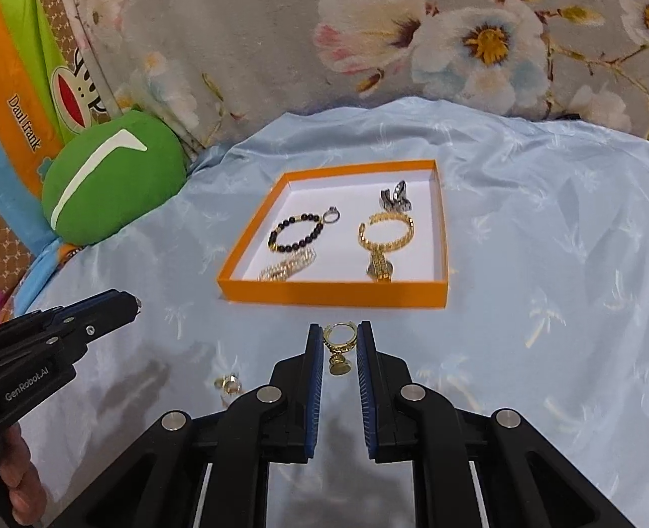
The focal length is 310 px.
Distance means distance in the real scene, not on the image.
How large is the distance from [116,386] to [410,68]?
0.560 metres

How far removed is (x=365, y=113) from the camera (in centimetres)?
41.7

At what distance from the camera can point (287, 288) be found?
0.261 meters

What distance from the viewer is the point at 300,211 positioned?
0.389 meters

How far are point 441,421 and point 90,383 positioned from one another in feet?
1.152

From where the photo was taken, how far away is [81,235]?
490 mm

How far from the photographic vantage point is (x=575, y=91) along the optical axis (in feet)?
1.018

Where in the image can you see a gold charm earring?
(339,346)

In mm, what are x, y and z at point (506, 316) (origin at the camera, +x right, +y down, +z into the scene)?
(141, 42, 211)

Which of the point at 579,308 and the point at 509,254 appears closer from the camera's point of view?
the point at 579,308

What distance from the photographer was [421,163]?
362 mm

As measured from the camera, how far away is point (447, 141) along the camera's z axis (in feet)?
1.196

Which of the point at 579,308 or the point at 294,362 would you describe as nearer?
the point at 294,362

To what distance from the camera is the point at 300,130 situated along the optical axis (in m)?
0.471

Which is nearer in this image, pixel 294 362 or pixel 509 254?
pixel 294 362

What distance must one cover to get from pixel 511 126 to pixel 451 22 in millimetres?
172

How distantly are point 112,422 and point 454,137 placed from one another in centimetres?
50.6

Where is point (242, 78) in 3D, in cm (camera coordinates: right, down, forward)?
(-14.9, -32.6, 46.7)
